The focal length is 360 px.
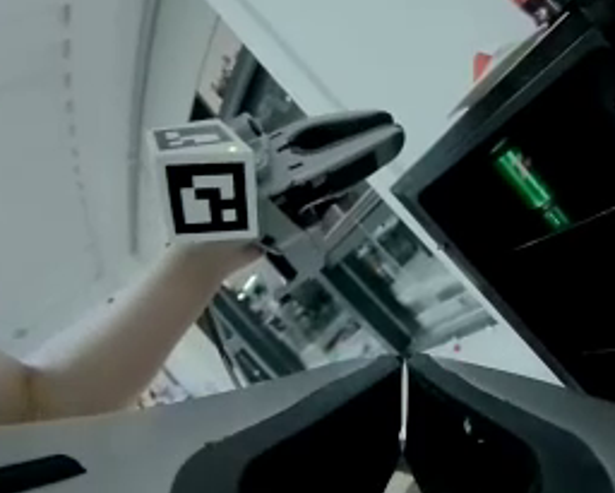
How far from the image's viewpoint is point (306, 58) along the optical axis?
894 millimetres

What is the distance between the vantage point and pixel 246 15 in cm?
95.2

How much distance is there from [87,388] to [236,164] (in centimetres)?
24.2

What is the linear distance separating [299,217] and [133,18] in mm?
1938

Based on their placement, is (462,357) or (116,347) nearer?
(116,347)

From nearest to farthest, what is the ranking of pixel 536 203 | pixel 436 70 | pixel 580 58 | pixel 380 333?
pixel 580 58
pixel 536 203
pixel 436 70
pixel 380 333

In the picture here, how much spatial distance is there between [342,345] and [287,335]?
25.59 inches

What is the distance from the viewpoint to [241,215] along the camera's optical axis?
0.25m

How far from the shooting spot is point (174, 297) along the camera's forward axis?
1.039 feet

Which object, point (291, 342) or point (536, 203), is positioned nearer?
point (536, 203)

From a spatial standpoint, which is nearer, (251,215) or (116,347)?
(251,215)

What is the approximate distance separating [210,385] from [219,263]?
13.953 ft

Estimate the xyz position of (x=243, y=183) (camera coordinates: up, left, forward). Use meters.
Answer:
(0.040, 0.043, 0.242)

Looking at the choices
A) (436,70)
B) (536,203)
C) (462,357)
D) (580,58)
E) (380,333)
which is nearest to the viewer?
(580,58)

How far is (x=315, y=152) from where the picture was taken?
275 millimetres

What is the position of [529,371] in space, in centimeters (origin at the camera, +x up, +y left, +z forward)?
(-40.1, -64.0, 94.9)

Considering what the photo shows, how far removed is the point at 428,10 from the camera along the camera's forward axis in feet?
1.78

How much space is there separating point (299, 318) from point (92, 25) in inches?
83.76

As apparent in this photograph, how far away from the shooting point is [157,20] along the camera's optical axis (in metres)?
1.62

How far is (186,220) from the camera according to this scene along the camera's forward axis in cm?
25.0

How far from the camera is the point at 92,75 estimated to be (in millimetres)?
1965

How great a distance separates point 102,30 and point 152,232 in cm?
182.4

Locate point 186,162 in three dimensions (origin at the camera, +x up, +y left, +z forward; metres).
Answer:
(0.051, 0.078, 0.229)
